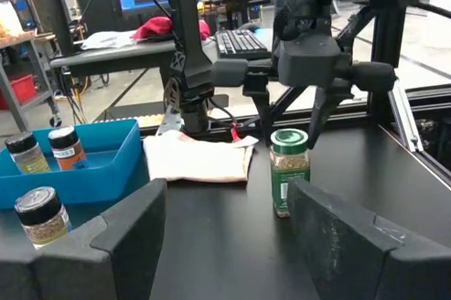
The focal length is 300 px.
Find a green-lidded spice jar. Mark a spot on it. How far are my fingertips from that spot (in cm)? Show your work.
Where the fingertips would meet: pixel (228, 190), depth ≈ 11.0 cm
Green-lidded spice jar: pixel (288, 153), depth ≈ 34.2 cm
Forward = object depth − fingertip depth = 34.2 − 11.0 = 23.2 cm
Right of the fingertips ≈ 9.1 cm
Down from the fingertips ≈ -0.2 cm
Total distance = √(forward² + right² + down²) = √(23.2² + 9.1² + (-0.2)²) = 24.9 cm
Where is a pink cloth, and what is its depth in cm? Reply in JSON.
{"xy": [158, 25], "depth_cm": 92.3}
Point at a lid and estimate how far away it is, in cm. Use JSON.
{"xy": [38, 205], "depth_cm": 31.0}
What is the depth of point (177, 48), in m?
0.550
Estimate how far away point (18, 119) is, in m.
2.699
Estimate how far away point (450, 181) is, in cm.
40.3
